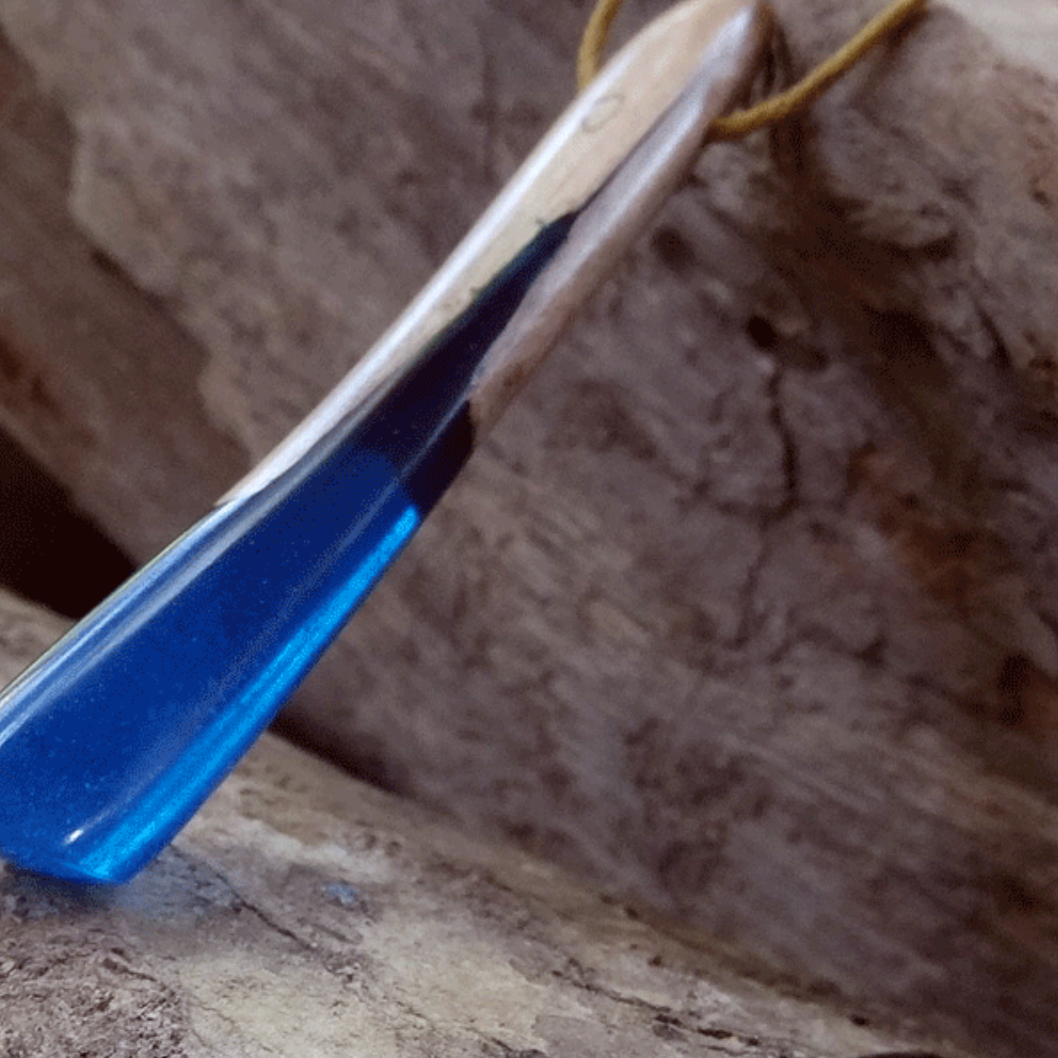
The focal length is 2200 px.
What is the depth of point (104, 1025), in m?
0.095
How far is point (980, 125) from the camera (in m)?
0.114
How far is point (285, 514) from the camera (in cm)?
10.4
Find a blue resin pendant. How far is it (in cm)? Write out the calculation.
Pixel: (326, 493)
Edge pixels: (6, 856), (760, 9)
Apparent size = √((760 - 6)² + (856 - 9)²) = 1134 px
Physical size ≈ 5.4 cm
Distance from the camera = focal length × physical size / apparent size = 2200 × 5.4 / 1134 = 10.5 cm
